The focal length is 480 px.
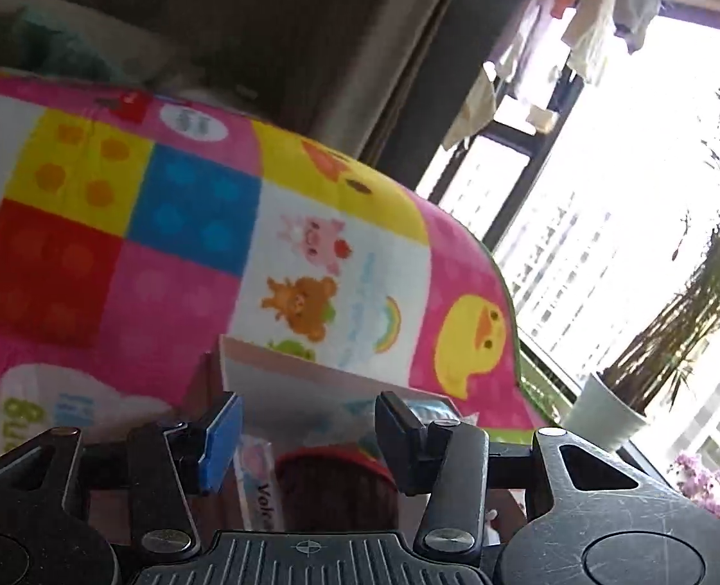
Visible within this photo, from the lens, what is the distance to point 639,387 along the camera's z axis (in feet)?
5.066

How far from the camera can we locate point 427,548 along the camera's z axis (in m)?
0.063

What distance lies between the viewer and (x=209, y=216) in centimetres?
36.1

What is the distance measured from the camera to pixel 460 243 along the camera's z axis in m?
0.554

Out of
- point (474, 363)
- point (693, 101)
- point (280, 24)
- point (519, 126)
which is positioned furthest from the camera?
point (519, 126)

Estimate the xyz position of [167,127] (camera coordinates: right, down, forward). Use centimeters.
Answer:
(-16.6, -14.6, 37.9)

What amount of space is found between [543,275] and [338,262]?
2313mm

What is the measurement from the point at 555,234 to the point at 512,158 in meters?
0.612

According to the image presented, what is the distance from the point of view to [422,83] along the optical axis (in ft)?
3.111

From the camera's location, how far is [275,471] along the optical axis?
0.247 m

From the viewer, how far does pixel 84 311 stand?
29.5 cm

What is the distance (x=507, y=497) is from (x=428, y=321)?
0.804 ft

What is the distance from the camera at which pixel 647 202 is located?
6.641 ft

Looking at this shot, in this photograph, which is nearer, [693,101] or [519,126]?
[693,101]

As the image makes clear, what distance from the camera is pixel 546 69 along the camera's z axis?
229.1 cm

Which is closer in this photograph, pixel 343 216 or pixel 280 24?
pixel 343 216

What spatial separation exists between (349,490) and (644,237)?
90.13 inches

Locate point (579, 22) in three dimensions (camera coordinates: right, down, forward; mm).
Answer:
(908, -1056, 1551)

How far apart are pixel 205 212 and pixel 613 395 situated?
1.605m

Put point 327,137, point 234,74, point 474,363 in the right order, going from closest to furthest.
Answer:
1. point 474,363
2. point 327,137
3. point 234,74

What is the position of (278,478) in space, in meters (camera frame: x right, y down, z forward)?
(-0.042, 0.100, 0.241)

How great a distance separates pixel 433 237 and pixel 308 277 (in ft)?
0.579
